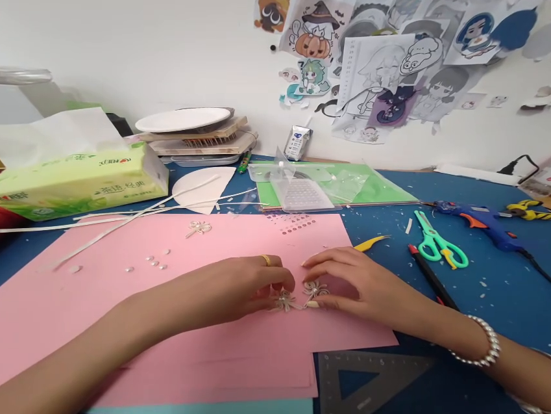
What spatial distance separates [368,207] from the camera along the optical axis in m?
0.35

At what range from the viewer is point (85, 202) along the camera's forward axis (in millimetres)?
304

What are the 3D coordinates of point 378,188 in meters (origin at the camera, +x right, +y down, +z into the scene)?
(0.206, -0.049, 0.399)

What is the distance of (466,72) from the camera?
1.208ft

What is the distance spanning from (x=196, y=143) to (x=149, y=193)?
19.4 cm

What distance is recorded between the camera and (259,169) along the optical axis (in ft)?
1.39

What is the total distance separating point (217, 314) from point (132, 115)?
70.9 cm

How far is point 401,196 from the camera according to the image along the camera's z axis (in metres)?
0.38

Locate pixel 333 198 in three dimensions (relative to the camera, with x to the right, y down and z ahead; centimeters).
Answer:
(10.2, -2.1, 35.5)

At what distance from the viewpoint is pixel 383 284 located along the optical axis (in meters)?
0.18

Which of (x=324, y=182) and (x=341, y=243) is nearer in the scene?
(x=341, y=243)

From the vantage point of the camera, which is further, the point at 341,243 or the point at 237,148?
the point at 237,148

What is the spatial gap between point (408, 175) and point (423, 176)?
1.30 inches

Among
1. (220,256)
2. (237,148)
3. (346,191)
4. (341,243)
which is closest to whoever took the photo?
(220,256)

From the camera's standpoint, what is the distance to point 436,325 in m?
0.16

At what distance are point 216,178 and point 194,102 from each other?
0.46 metres

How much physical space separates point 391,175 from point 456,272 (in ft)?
1.14

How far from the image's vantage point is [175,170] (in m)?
0.44

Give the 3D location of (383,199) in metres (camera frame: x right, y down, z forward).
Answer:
(0.200, -0.020, 0.370)

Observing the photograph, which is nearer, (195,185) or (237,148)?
(195,185)

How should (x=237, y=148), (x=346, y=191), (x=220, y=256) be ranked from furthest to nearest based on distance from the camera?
(x=237, y=148)
(x=346, y=191)
(x=220, y=256)

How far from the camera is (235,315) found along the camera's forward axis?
16.3 cm

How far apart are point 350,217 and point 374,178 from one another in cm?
17.3
